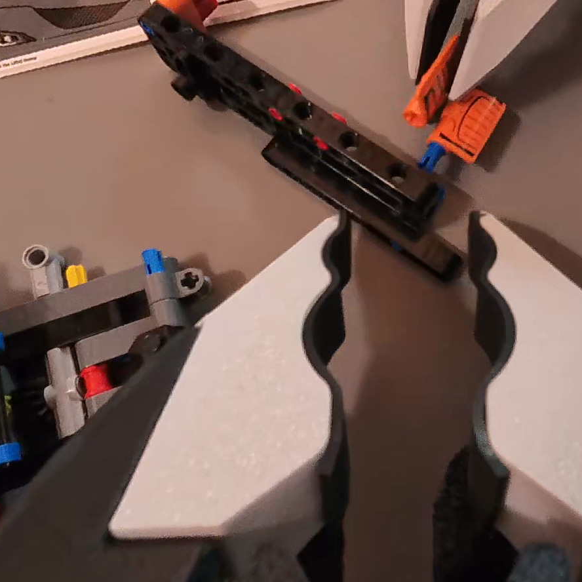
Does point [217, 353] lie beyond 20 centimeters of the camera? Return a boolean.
False
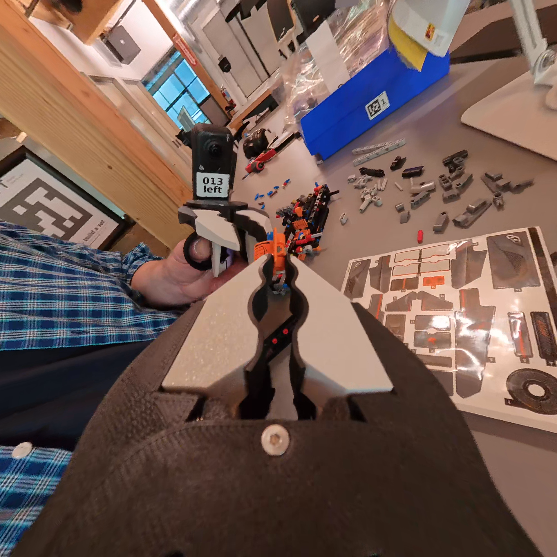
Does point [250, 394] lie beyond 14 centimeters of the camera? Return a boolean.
True
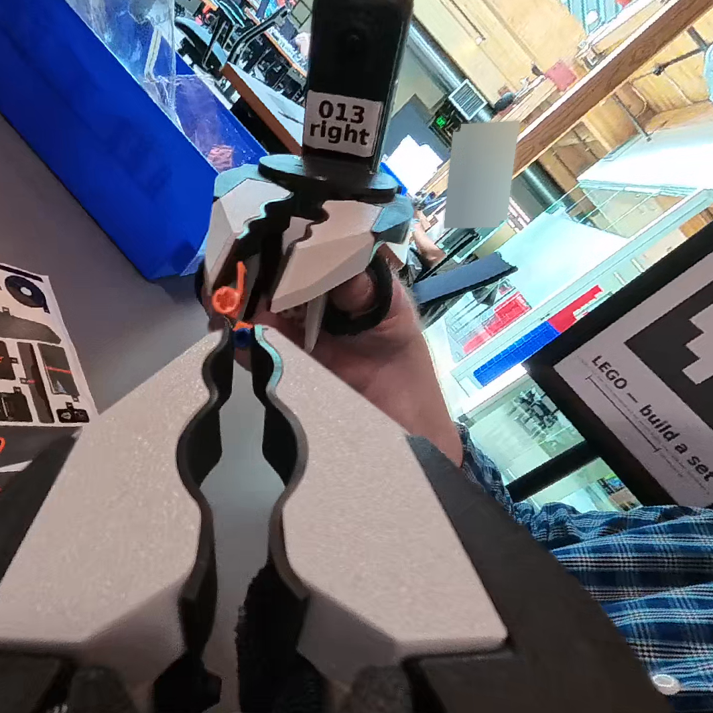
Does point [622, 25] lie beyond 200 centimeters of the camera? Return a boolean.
True
